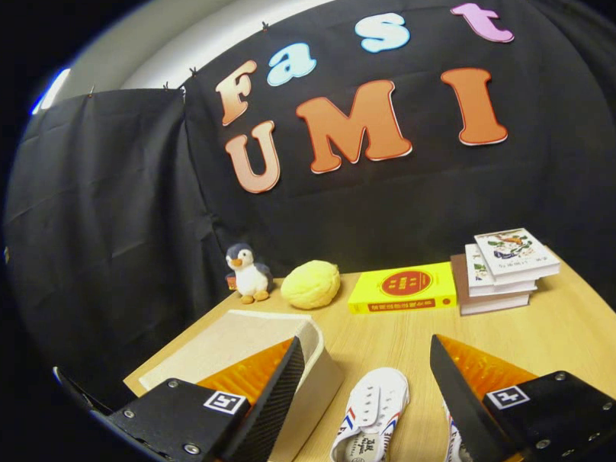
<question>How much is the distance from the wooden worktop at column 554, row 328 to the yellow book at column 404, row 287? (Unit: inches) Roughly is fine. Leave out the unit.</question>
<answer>14</answer>
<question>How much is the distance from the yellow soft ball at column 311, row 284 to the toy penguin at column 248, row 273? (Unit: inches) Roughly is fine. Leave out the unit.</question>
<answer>11</answer>
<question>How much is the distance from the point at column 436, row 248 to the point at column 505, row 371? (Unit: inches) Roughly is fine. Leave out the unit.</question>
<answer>30</answer>
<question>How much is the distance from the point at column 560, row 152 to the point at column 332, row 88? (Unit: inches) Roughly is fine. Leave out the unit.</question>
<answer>32</answer>
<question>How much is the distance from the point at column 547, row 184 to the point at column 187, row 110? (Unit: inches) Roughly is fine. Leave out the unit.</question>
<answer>66</answer>
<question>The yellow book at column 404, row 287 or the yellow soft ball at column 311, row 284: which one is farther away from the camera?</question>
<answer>yellow soft ball</answer>
